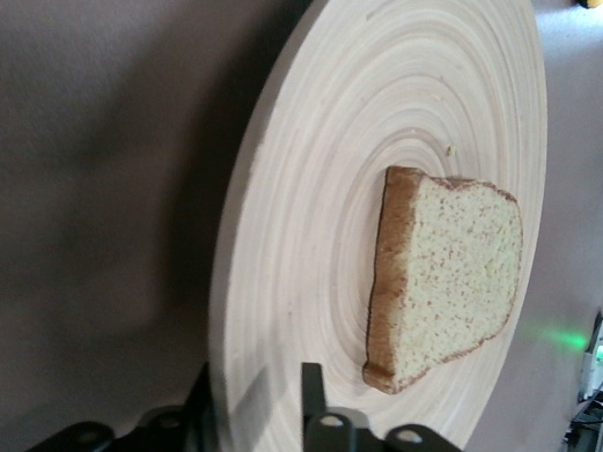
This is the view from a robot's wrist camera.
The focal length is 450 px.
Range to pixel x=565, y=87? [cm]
50.5

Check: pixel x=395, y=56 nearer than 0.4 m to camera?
yes

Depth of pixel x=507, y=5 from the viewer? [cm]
24.2

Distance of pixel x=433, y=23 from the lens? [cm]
20.5

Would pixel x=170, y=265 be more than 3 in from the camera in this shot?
yes

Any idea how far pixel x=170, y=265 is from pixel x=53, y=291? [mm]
39

